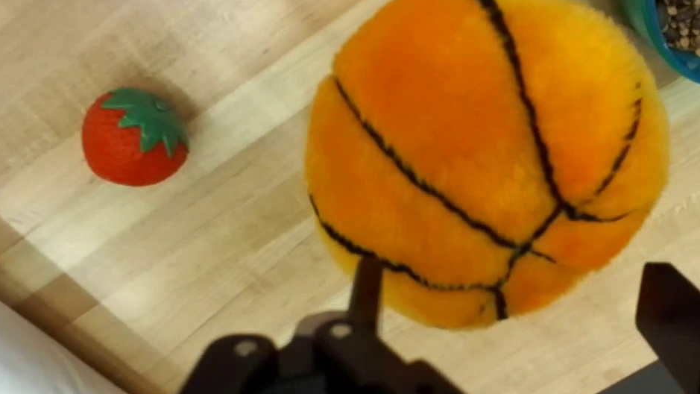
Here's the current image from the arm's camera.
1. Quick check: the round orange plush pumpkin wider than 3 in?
Yes
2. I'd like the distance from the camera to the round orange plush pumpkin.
6.3 in
